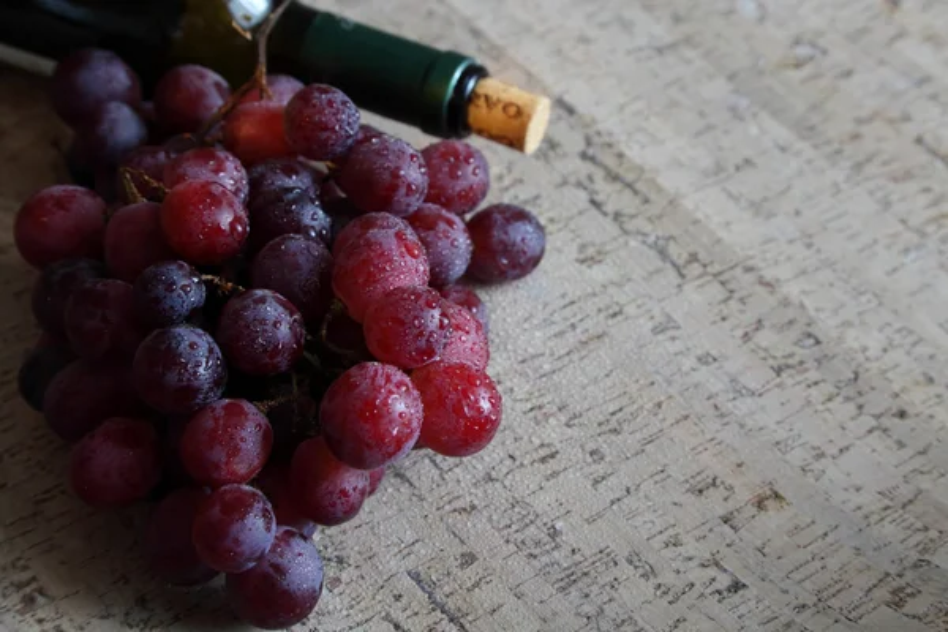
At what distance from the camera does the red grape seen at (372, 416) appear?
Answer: Around 0.364 m.
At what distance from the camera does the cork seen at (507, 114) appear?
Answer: Around 0.450 m.
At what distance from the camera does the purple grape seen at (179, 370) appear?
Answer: Around 0.367 m.
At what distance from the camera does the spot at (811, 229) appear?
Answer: Around 0.493 m.
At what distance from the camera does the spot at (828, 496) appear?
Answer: Around 0.427 m.
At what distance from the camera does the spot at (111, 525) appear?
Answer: Around 0.408 m.
